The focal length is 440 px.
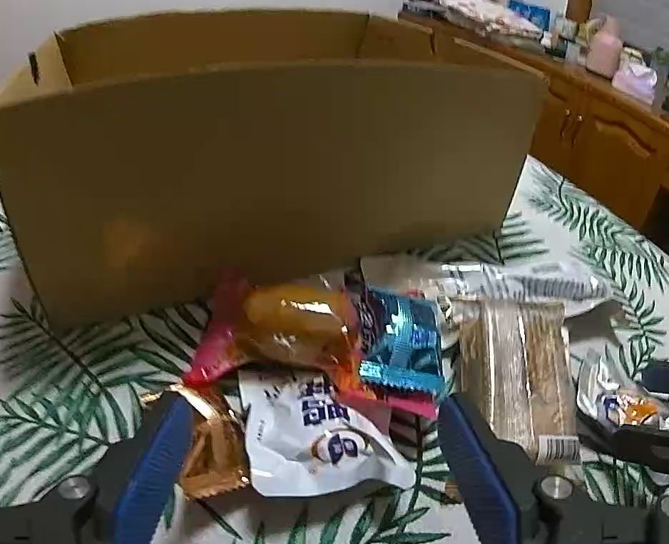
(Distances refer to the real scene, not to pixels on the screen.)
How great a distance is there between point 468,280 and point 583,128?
1.385 metres

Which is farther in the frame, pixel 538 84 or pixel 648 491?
pixel 538 84

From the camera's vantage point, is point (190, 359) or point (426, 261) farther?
point (426, 261)

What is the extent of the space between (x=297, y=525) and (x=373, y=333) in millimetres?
86

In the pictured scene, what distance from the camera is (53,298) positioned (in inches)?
7.12

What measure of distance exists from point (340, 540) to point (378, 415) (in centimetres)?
5.2

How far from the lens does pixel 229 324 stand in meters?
0.196

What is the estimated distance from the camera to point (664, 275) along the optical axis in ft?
1.002

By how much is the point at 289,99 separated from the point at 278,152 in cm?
2.6

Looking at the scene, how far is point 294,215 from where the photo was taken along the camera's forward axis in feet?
0.714

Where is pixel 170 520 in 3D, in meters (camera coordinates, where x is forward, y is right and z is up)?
(0.135, -0.060, -0.092)

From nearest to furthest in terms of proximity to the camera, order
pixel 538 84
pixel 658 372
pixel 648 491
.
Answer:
pixel 648 491 < pixel 658 372 < pixel 538 84

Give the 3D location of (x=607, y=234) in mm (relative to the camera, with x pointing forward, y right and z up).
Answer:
(344, 249, 36)

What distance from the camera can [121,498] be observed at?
69 mm

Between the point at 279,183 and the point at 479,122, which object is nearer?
the point at 279,183

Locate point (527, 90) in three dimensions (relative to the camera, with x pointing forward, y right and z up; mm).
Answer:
(233, 118, 111)

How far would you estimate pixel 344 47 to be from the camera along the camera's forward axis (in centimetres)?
40.2

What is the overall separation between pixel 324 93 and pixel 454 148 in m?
0.094

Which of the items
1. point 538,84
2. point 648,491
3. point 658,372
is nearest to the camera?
point 648,491

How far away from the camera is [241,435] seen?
14.7 centimetres

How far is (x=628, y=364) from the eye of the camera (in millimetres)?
222

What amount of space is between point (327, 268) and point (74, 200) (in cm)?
14.5

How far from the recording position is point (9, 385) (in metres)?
0.165
